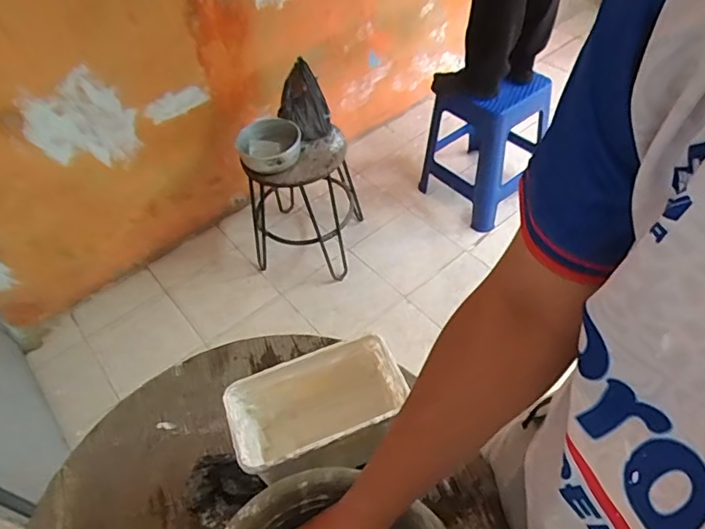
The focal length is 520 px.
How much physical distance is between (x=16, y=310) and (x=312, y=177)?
1084 mm

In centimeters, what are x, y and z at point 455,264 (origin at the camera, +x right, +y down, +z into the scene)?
(36.6, -0.1, 183.5)

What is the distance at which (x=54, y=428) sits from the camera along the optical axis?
1.521m

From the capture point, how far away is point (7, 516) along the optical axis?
0.945 m

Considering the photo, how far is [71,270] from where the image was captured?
69.82 inches

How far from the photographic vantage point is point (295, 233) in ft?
7.065

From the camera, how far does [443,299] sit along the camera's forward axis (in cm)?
174.1

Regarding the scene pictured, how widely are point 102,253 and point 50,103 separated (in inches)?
21.88

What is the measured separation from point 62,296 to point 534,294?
1.821 metres

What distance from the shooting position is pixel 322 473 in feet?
1.673

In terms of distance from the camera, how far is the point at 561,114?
33.1 centimetres

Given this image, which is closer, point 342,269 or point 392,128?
point 342,269

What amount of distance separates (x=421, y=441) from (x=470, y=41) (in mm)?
1332

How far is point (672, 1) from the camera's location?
19.8cm

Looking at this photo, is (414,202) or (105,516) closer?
(105,516)

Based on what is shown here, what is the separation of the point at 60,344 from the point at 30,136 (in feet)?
2.262

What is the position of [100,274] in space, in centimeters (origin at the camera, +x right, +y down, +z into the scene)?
(-90.7, 3.5, 185.7)

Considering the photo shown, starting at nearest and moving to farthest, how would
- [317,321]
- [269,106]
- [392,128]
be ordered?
[317,321] → [269,106] → [392,128]

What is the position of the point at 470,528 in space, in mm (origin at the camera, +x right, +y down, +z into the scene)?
(139, 312, 611)

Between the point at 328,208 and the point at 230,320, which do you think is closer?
the point at 230,320

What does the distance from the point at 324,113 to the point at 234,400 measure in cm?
117.7

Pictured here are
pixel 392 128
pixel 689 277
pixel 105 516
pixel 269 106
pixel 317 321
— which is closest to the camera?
pixel 689 277

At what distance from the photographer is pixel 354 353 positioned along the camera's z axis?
0.637m
